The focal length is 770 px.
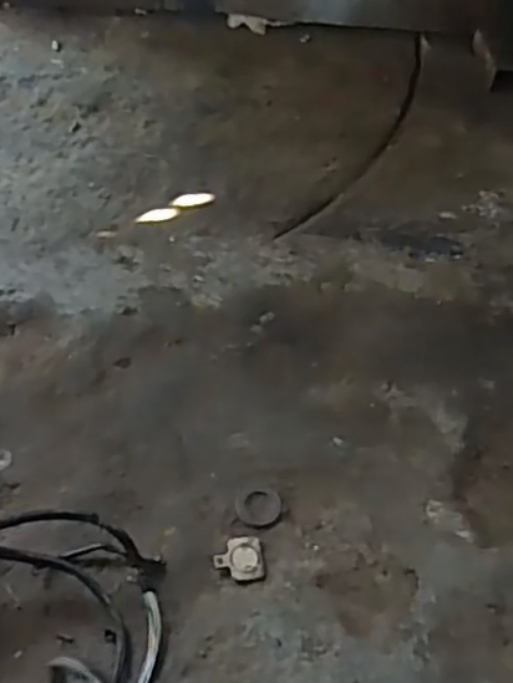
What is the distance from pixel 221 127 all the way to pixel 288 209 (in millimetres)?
260

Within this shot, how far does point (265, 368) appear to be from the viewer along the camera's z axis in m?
1.084

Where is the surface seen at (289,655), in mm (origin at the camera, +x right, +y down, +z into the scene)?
(35, 325, 821)

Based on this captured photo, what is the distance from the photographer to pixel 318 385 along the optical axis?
3.504 feet

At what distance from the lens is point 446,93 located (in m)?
1.555

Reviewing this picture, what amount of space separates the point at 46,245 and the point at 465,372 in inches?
26.03

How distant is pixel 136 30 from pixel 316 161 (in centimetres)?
57.8

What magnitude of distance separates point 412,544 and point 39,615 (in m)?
0.423

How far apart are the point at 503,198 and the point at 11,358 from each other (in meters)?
0.854

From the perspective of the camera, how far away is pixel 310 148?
138.3 cm

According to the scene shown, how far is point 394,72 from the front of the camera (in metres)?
1.596

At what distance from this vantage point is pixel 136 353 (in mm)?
1081

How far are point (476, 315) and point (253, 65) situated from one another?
74.8cm

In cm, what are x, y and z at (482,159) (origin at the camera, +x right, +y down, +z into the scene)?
(42.1, -33.9, 141.1)

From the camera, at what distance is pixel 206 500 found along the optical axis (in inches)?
37.07

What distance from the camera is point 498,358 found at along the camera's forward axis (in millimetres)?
1115

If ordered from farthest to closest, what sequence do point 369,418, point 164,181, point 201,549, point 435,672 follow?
point 164,181 → point 369,418 → point 201,549 → point 435,672

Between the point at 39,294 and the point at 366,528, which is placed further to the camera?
the point at 39,294

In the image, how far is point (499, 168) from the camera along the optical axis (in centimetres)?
139.0

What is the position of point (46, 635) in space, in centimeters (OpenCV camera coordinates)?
(-22.1, 30.9, 83.7)

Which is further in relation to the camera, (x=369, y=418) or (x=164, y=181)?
(x=164, y=181)

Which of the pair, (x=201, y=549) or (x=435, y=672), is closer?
(x=435, y=672)

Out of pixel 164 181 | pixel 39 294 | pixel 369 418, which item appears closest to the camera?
pixel 369 418
